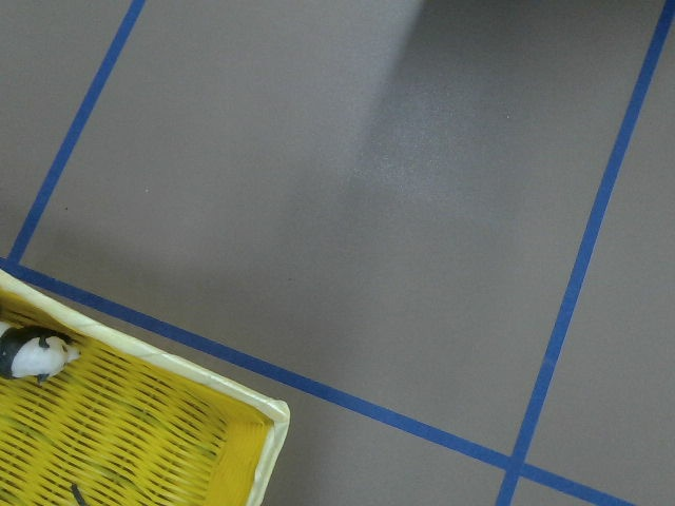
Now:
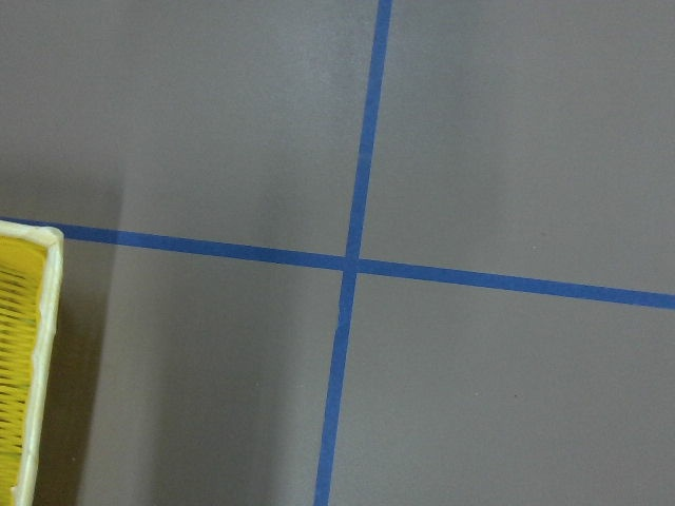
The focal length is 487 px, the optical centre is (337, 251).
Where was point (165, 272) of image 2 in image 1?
[335, 428]
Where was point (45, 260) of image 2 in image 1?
[267, 429]
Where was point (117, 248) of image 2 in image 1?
[295, 392]
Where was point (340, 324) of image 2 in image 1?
out of view
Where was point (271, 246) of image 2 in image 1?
[442, 428]
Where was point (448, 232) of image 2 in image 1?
[615, 458]
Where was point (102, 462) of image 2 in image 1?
out of view
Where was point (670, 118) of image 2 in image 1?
out of view
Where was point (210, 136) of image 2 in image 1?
[408, 304]
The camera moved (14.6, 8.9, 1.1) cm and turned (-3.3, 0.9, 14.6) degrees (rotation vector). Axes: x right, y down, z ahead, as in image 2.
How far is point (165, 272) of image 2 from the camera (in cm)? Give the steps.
In image 1: (335, 428)
Lens distortion: small
Corrected for the turn = (335, 428) rotated by (3.3, -0.9, -14.6) degrees = (368, 393)
Parallax in x = 368 - 165 = 203 px
Pixels from centre = 368 - 337 = 31 px
Depth = (focal length * move right - pixels from centre * move ahead) / parallax = (487 * 14.6 - 31 * 1.1) / 203 = (7110.2 - 34.1) / 203 = 7076.1 / 203 = 34.9 cm
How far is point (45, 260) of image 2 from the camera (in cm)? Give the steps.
In image 1: (267, 429)
Lens distortion: small
Corrected for the turn = (267, 429) rotated by (3.3, -0.9, -14.6) degrees = (304, 411)
Parallax in x = 304 - 45 = 259 px
Pixels from centre = 304 - 337 = -33 px
Depth = (focal length * move right - pixels from centre * move ahead) / parallax = (487 * 14.6 - (-33) * 1.1) / 259 = (7110.2 - (-36.3)) / 259 = 7146.5 / 259 = 27.6 cm
